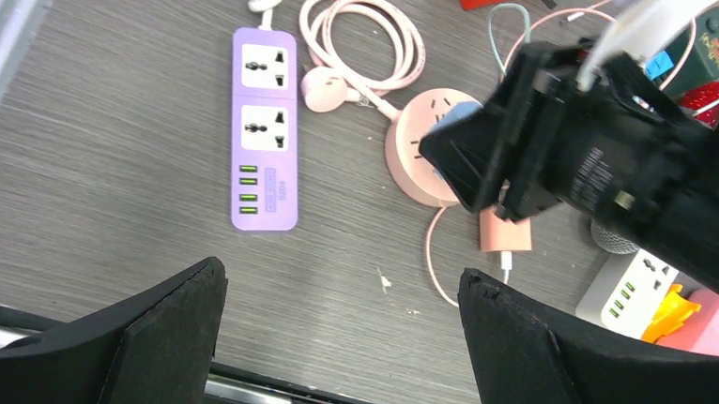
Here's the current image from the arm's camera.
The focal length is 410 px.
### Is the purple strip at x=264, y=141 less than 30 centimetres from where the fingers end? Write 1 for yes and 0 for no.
1

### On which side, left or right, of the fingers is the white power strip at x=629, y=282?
right

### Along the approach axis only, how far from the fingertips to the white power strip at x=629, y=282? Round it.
12 centimetres

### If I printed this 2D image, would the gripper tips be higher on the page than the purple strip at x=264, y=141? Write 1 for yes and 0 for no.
0

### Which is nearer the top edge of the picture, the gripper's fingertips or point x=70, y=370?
the gripper's fingertips

